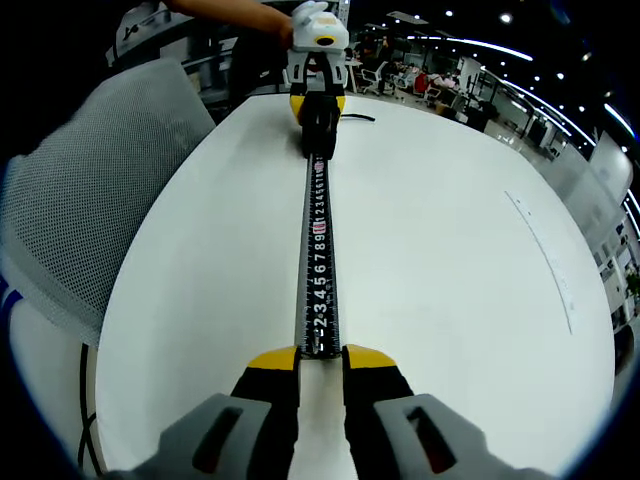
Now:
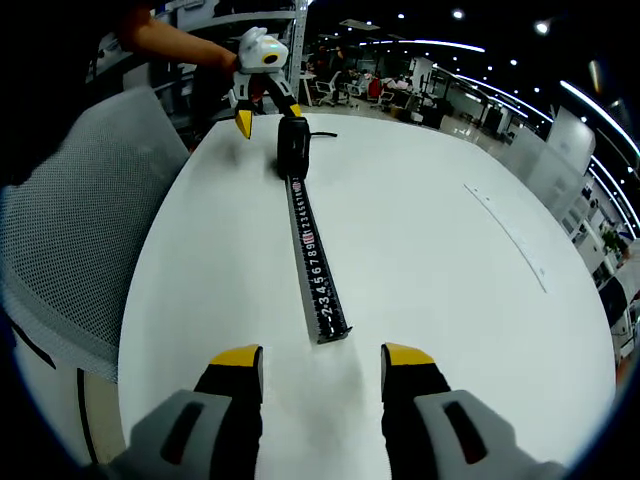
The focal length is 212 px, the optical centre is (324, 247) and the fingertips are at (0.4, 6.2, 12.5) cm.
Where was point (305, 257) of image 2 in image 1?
[310, 250]
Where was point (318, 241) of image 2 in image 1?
[330, 232]
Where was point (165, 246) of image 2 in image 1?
[168, 218]
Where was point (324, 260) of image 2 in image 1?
[331, 256]
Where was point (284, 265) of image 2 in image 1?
[287, 251]
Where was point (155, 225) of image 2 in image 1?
[164, 196]
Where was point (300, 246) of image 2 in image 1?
[308, 235]
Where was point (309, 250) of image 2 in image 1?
[317, 242]
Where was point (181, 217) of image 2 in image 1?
[191, 190]
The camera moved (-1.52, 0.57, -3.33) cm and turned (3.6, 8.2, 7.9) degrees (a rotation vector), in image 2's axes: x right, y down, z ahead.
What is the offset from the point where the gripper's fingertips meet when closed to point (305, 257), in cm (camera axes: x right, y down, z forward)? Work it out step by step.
Same point in image 1: (310, 250)
Lens distortion: small
Without the rotation = (310, 250) rotated by (-3.6, -8.2, -7.9) degrees = (281, 268)
Shift in x = 281 - 305 = -24 px
Pixels from centre = 281 - 324 = -43 px
Depth = (focal length · move right - pixels from centre · move ahead) / shift = (212 · (-1.52) - (-43) · (-3.33)) / (-24) = (-322.24 - 143.19) / (-24) = -465.43 / (-24) = 19.4 cm
Right of the camera = (x - centre x) · depth / focal length = (305 - 324) · 19.4 / 212 = -1.7 cm
Down from the camera = (y - centre y) · depth / focal length = (257 - 247) · 19.4 / 212 = 0.9 cm
Offset = (right, down, depth) - fingertips = (-1.7, 0.9, 19.4) - (0.4, 6.2, 12.5) = (-2.1, -5.3, 6.9) cm
Between the fingers? no
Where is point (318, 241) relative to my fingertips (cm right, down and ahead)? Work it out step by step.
Same point in image 1: (330, 232)
Lens distortion: small
Without the rotation = (330, 232) rotated by (-3.6, -8.2, -7.9) degrees = (298, 247)
Shift in x = 298 - 318 = -20 px
Pixels from centre = 298 - 324 = -26 px
Depth = (focal length · move right - pixels from centre · move ahead) / shift = (212 · (-1.52) - (-26) · (-3.33)) / (-20) = (-322.24 - 86.58) / (-20) = -408.82 / (-20) = 20.4 cm
Right of the camera = (x - centre x) · depth / focal length = (318 - 324) · 20.4 / 212 = -0.6 cm
Down from the camera = (y - centre y) · depth / focal length = (241 - 247) · 20.4 / 212 = -0.6 cm
Offset = (right, down, depth) - fingertips = (-0.6, -0.6, 20.4) - (0.4, 6.2, 12.5) = (-1.0, -6.8, 7.9) cm
Between the fingers? no
